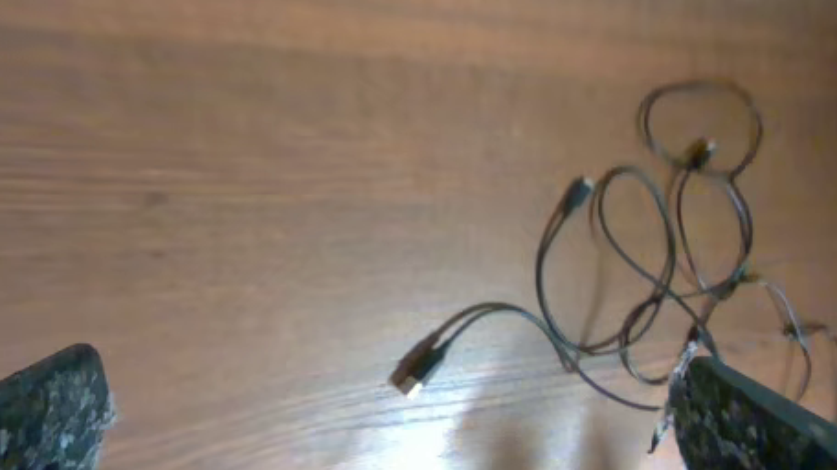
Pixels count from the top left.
Horizontally, the metal-tipped plug at (423, 358) is offset from the gripper to the right.
The axial distance from the jaws to the metal-tipped plug at (423, 358) is 26.3 centimeters.
